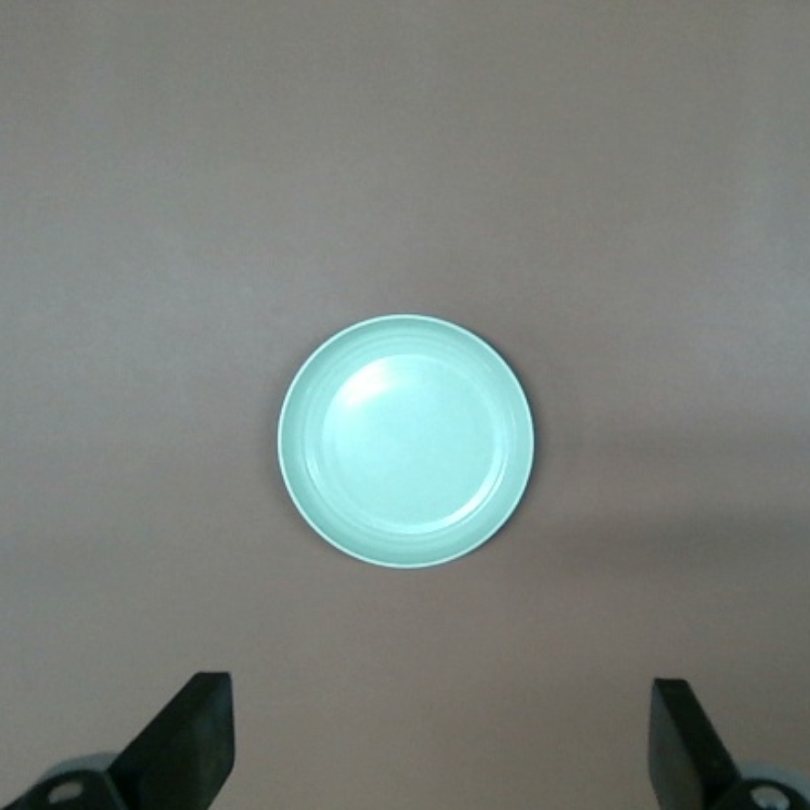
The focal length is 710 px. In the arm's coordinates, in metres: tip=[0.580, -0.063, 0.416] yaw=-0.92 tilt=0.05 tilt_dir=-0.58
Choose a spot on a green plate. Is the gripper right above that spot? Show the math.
Green plate: at (406, 441)
Going straight down, the gripper lands at: (451, 487)
Gap right in the picture ≈ -0.036 m
Gap up in the picture ≈ 0.039 m
Picture right, in the arm's axes = (cos(yaw), sin(yaw)) = (cos(-0.92), sin(-0.92)) = (0.606, -0.796)
Picture up, in the arm's axes = (-sin(yaw), cos(yaw)) = (0.796, 0.606)
Move = gap right * picture right + gap up * picture up = -0.036 * (0.606, -0.796) + 0.039 * (0.796, 0.606) = (0.009, 0.052) m
Goal = tip + move = (0.580, -0.063) + (0.009, 0.052) = (0.589, -0.011) m
Length of the move = sqrt(0.009^2 + 0.052^2) = 0.053 m
Lined up (within 0.02 m)? 0.053 >= 0.02, so no
